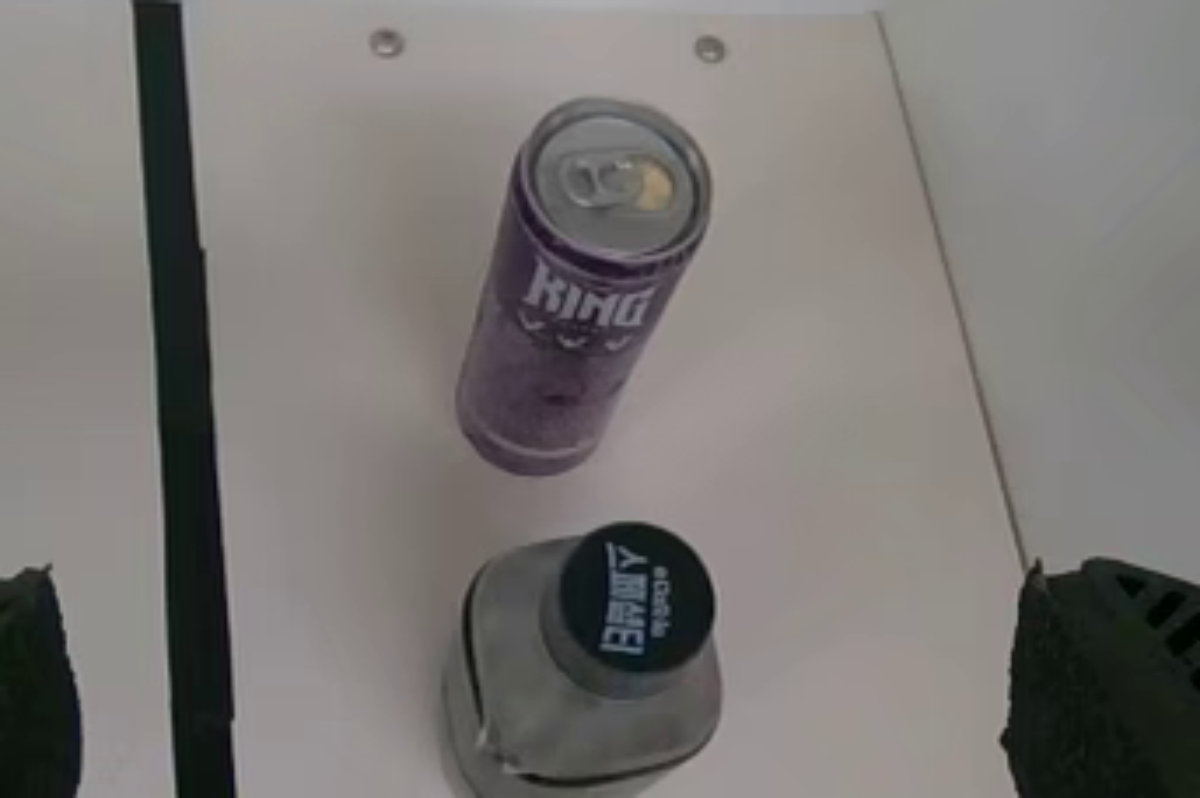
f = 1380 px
The z-distance from the camera to the purple-banded metal can is 37.8 centimeters.
Width-wise, the purple-banded metal can comes in at 5.3 centimeters.
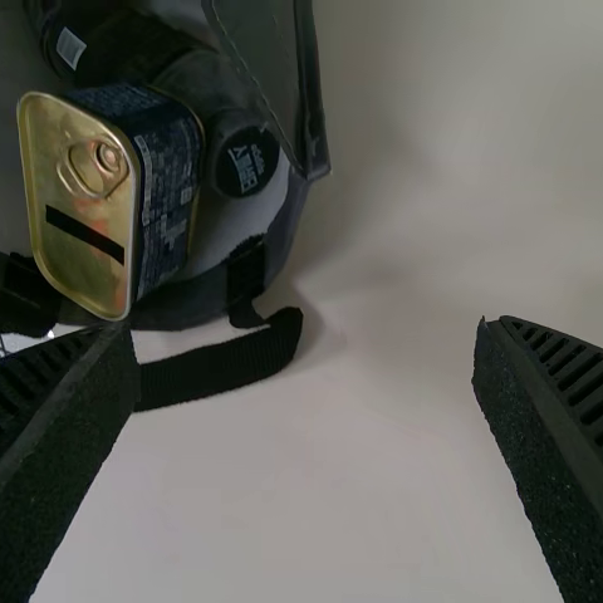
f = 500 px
The z-distance from the camera to the can at (112, 153) is 18.7 centimeters.
Width-wise, the can at (112, 153) comes in at 7.4 centimeters.
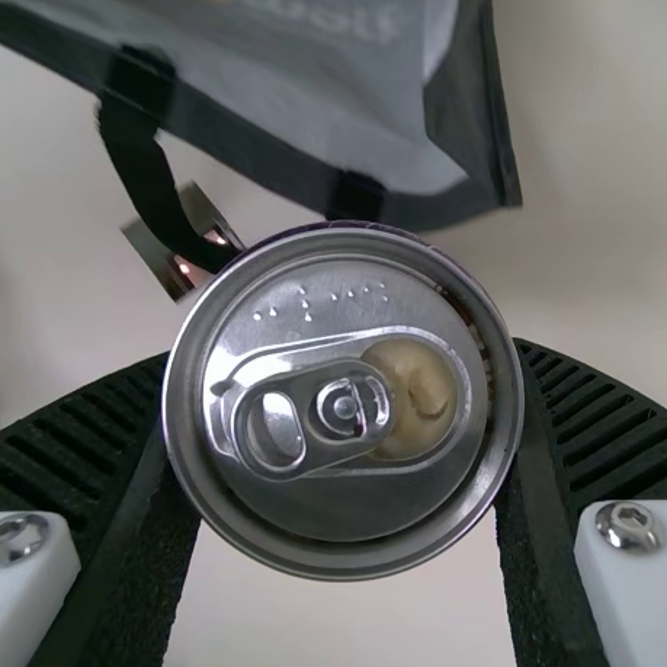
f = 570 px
The z-distance from the camera to the can is 8.5 centimeters.
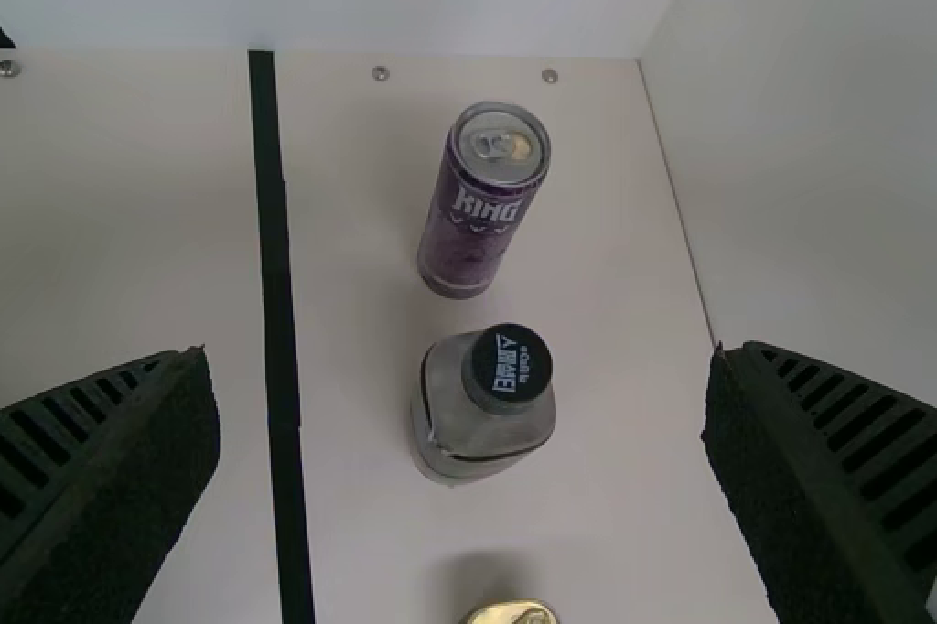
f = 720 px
The z-distance from the camera to the purple-banded metal can is 37.7 centimeters.
